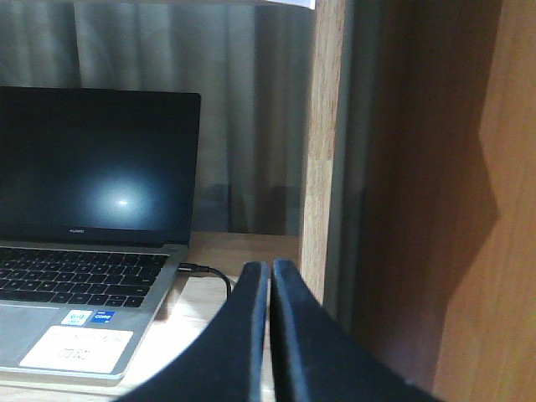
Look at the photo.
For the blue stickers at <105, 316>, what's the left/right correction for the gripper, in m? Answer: 0.157 m to the left
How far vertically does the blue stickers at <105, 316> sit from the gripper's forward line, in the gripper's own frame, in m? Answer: 0.193 m down
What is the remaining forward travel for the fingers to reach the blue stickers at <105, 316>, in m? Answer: 0.234 m
